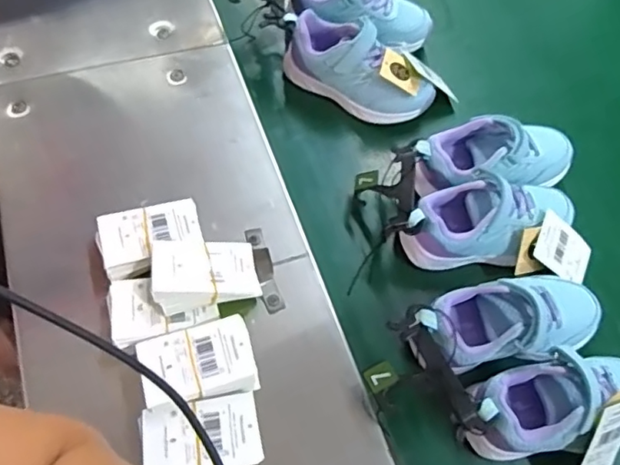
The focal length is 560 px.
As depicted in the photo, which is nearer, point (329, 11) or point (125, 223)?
point (125, 223)

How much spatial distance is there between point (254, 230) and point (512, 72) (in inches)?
15.00

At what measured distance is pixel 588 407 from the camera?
405 millimetres

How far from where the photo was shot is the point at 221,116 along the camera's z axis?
1.840 feet

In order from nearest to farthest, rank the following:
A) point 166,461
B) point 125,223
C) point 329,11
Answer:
point 166,461, point 125,223, point 329,11

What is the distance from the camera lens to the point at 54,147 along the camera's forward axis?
53.9 centimetres

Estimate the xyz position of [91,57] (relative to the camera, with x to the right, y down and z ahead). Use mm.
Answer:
(-224, -180, 588)

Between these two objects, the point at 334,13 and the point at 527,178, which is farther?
the point at 334,13

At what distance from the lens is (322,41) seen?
604 mm

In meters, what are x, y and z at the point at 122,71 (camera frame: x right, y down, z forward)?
(-0.191, -0.163, 0.582)

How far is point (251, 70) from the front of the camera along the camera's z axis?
0.631m

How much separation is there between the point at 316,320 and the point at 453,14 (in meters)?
0.457

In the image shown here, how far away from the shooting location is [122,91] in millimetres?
571

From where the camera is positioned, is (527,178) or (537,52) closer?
(527,178)

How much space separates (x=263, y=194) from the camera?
518 mm

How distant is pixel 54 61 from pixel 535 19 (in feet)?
1.880

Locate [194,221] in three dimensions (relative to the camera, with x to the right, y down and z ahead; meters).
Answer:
(-0.097, -0.009, 0.481)

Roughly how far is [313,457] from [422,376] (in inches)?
3.99

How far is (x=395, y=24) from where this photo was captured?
62.4cm

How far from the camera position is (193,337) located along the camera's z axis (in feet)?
1.395

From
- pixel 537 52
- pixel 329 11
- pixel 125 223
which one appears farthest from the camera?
pixel 537 52

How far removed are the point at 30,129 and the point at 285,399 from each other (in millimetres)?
349

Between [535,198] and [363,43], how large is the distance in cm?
22.6
